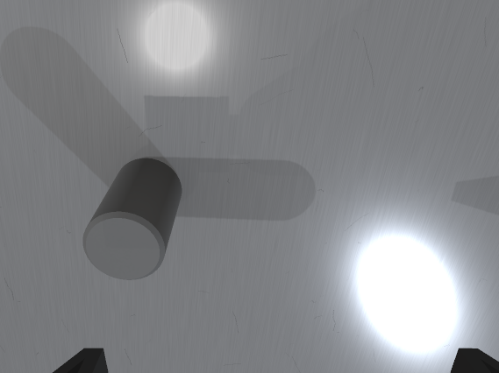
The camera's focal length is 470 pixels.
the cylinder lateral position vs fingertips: left: 41 mm
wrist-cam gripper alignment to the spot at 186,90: left: 28 mm, up: 35 mm
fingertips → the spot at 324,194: 95 mm
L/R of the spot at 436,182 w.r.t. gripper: right
